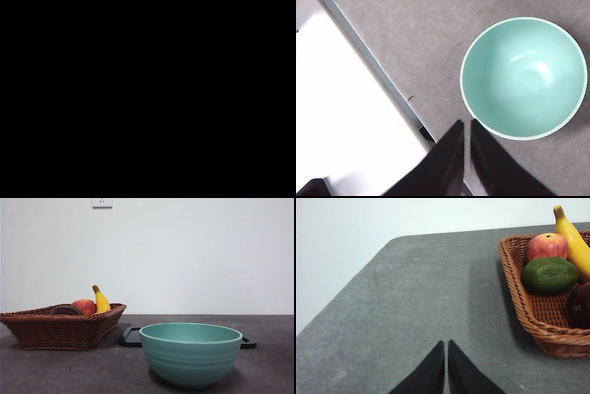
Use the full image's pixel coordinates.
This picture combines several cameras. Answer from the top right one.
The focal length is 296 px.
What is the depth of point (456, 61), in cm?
36.6
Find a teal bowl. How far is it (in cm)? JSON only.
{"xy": [524, 77], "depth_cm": 32.8}
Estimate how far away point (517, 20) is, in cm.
29.7
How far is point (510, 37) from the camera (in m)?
0.316
